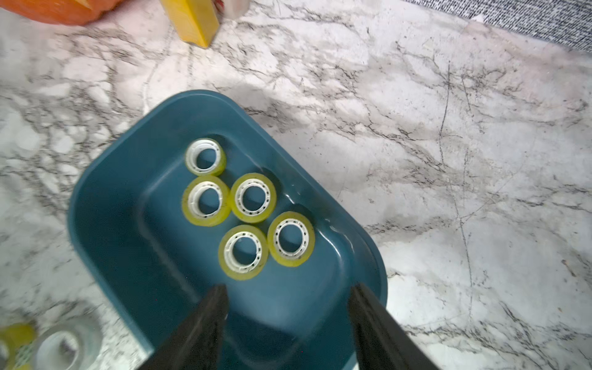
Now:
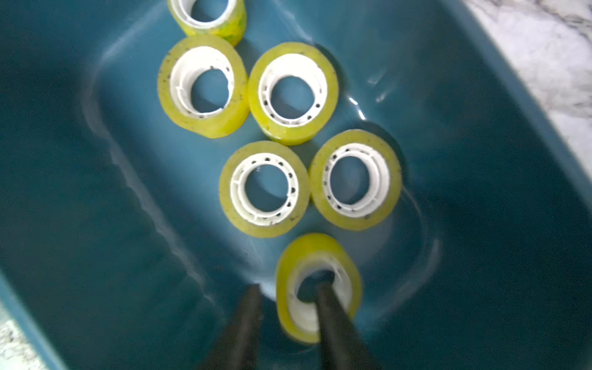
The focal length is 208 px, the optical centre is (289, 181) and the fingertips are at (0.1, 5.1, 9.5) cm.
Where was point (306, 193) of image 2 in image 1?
[266, 250]
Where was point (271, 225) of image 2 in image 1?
[249, 271]
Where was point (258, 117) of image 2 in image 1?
[236, 212]
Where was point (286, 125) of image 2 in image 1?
[251, 214]
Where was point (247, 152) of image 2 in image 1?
[232, 232]
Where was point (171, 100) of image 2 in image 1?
[189, 210]
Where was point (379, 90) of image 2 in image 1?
[296, 189]
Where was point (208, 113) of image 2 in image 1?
[209, 214]
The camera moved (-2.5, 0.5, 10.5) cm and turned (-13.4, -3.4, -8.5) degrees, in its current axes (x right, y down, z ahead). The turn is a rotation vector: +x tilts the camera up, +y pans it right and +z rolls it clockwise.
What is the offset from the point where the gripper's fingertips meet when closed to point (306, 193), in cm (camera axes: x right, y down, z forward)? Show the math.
Same point in image 1: (266, 250)
Lens distortion: small
Corrected for the turn = (266, 250) rotated by (13.4, 3.4, 8.5) degrees = (273, 196)
Disparity in x = 273 - 306 = -33 px
Pixels from centre = 273 - 289 = -16 px
Depth = (focal length * move right - pixels from centre * move ahead) / disparity = (208 * (-2.5) - (-16) * 10.5) / (-33) = (-520 - (-168)) / (-33) = -352 / (-33) = 10.7 cm
Right of the camera = (x - centre x) * depth / focal length = (306 - 289) * 10.7 / 208 = 0.9 cm
Down from the camera = (y - centre y) * depth / focal length = (193 - 181) * 10.7 / 208 = 0.6 cm
From the fingertips = (right, down, depth) - fingertips = (0.9, 0.6, 10.7) - (0.1, 5.1, 9.5) = (0.8, -4.5, 1.2) cm
Between the fingers? no
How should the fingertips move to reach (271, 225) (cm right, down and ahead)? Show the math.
Same point in image 1: (249, 271)
Lens distortion: small
Corrected for the turn = (249, 271) rotated by (13.4, 3.4, 8.5) degrees = (255, 212)
Disparity in x = 255 - 271 = -16 px
Pixels from centre = 255 - 289 = -34 px
Depth = (focal length * move right - pixels from centre * move ahead) / disparity = (208 * (-2.5) - (-34) * 10.5) / (-16) = (-520 - (-357)) / (-16) = -163 / (-16) = 10.2 cm
Right of the camera ≈ -0.9 cm
Down from the camera ≈ 2.0 cm
From the fingertips = (right, down, depth) - fingertips = (-0.9, 2.0, 10.2) - (0.1, 5.1, 9.5) = (-1.0, -3.1, 0.7) cm
Between the fingers? no
